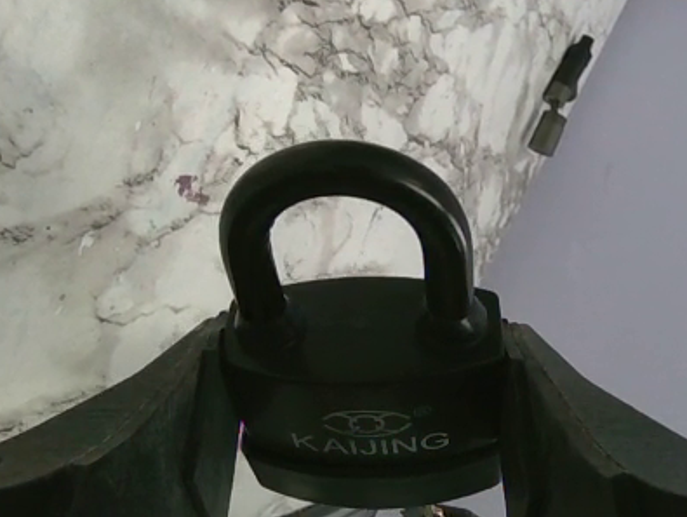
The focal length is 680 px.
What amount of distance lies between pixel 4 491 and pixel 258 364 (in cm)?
6.6

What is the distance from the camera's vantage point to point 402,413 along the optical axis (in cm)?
12.5

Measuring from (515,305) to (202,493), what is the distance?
75.2 centimetres

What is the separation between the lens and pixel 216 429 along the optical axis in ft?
0.400

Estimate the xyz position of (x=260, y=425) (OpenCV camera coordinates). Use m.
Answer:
(-0.016, 0.032, 0.134)

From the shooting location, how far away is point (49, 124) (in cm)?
21.2

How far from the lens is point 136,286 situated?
282 mm

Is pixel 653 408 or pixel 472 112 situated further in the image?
pixel 653 408

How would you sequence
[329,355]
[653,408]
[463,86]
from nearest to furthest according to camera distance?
[329,355] → [463,86] → [653,408]

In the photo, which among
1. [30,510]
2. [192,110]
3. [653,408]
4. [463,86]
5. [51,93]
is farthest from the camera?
[653,408]

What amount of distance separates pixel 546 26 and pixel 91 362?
486 mm

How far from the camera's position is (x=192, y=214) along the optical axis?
0.291 metres

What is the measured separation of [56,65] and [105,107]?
2.4 cm

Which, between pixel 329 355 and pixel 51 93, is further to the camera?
pixel 51 93

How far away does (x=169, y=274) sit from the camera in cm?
29.7

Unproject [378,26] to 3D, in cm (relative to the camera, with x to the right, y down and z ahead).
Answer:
(1.8, -11.8, 34.6)

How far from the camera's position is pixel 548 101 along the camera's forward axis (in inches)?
26.89

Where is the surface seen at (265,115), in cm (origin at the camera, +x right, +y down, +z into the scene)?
(-3.4, -6.2, 30.1)

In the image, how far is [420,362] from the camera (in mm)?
122

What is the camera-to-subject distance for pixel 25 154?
0.210 metres

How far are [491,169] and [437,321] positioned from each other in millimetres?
541

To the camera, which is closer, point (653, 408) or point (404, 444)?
point (404, 444)

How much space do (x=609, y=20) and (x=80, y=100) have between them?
0.735m
